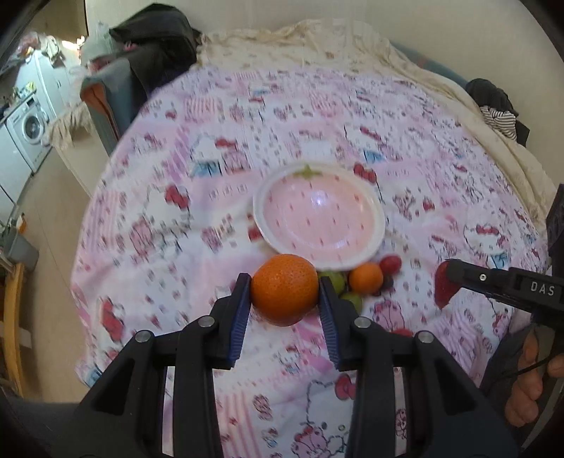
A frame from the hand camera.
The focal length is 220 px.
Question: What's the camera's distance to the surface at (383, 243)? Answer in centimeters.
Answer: roughly 30.4 cm

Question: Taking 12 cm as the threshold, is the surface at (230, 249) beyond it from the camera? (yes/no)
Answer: yes

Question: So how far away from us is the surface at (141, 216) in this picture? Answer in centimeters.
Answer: roughly 27.2 cm

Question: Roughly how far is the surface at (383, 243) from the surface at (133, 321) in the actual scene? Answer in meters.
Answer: roughly 0.353 m

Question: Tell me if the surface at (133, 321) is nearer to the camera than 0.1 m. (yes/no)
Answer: no

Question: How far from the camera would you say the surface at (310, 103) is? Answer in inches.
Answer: roughly 20.1 in

